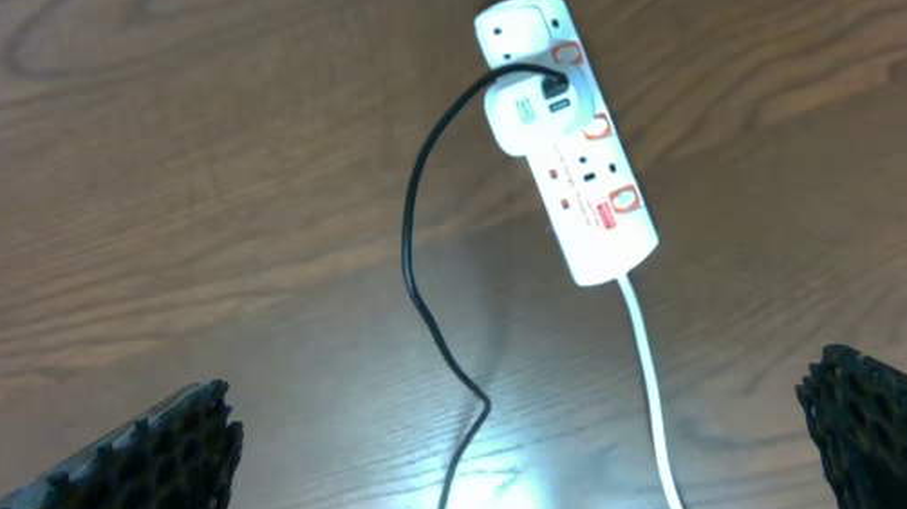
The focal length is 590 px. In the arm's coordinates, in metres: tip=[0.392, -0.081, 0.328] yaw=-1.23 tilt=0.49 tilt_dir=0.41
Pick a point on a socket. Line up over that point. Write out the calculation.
Socket: at (570, 166)
Going straight down, the gripper lands at: (516, 275)
Offset right in the picture ≈ 0.038 m
Offset up in the picture ≈ 0.077 m
Picture right, in the arm's axes = (cos(yaw), sin(yaw)) = (cos(-1.23), sin(-1.23)) = (0.334, -0.942)
Picture up, in the arm's axes = (-sin(yaw), cos(yaw)) = (0.942, 0.334)
Move = offset right · picture right + offset up · picture up = 0.038 · (0.334, -0.942) + 0.077 · (0.942, 0.334) = (0.085, -0.010) m
Goal = tip + move = (0.392, -0.081) + (0.085, -0.010) = (0.477, -0.091) m
Distance to move = √(0.085² + (-0.010)²) = 0.086 m
Already lined up (within 0.02 m)? 0.086 ≥ 0.02, so no
